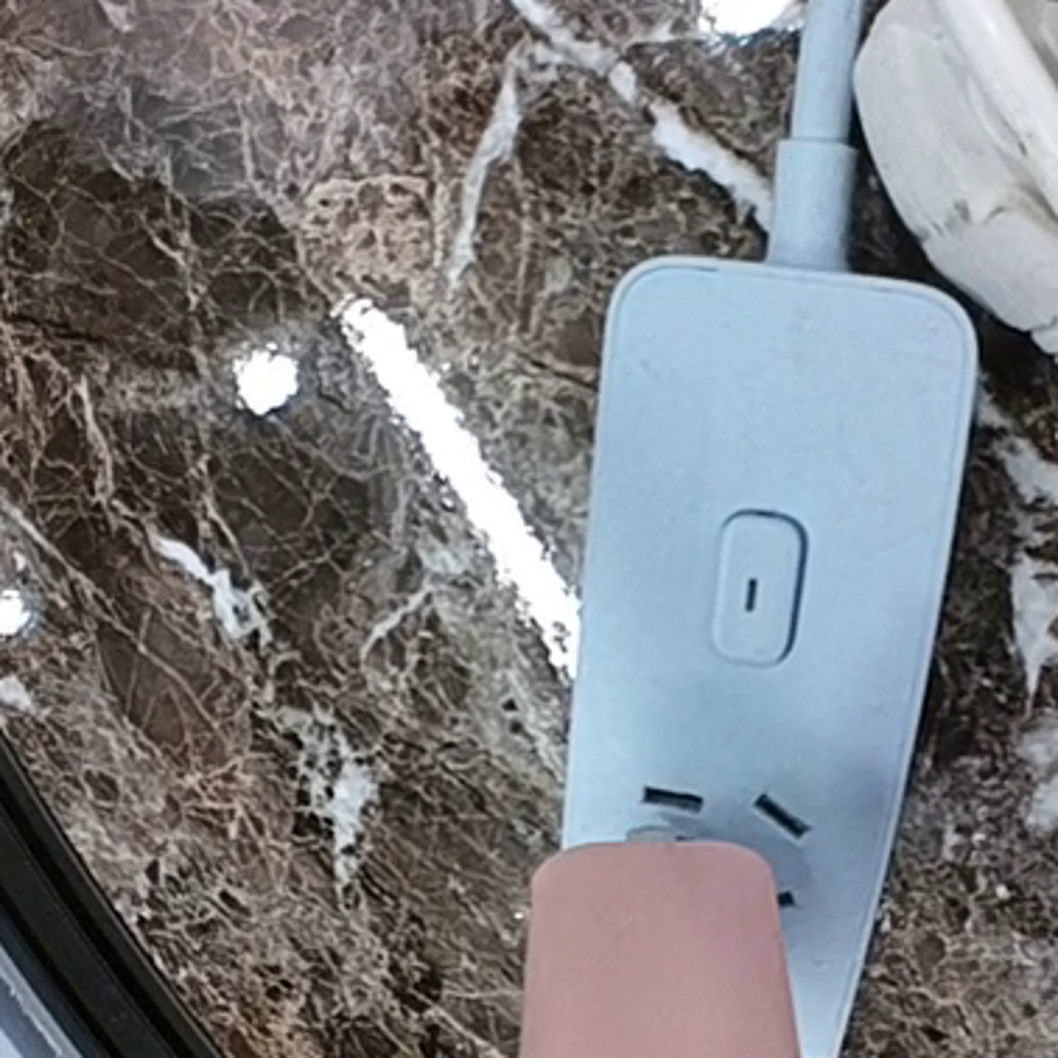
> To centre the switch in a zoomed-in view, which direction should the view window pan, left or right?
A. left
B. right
B
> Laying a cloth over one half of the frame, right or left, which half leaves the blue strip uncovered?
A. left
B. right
A
